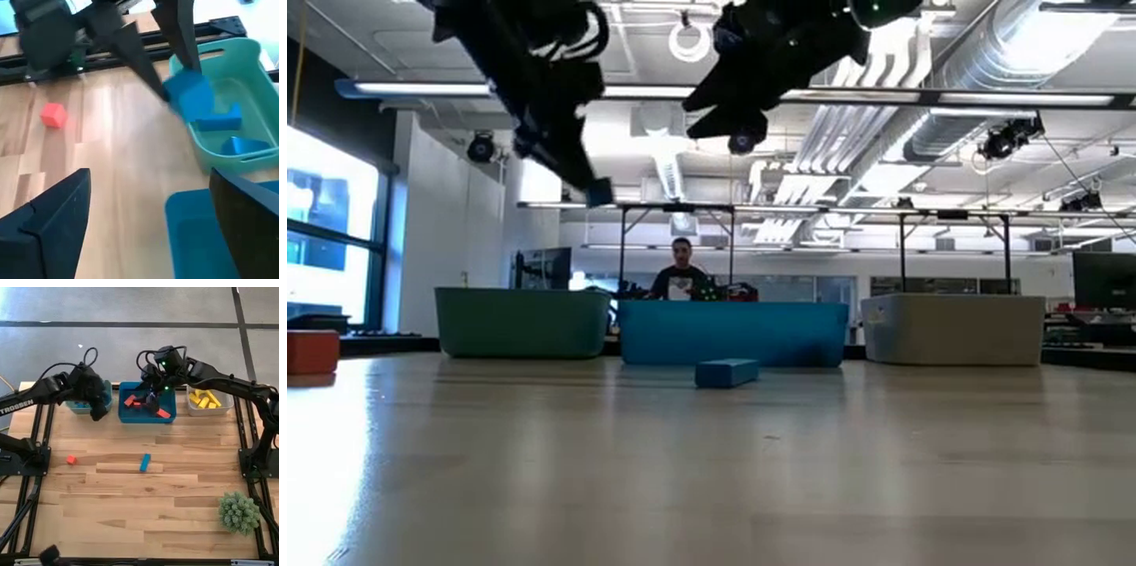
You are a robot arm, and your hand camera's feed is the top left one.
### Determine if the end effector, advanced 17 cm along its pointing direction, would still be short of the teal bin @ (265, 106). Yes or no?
yes

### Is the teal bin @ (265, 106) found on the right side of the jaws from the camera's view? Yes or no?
yes

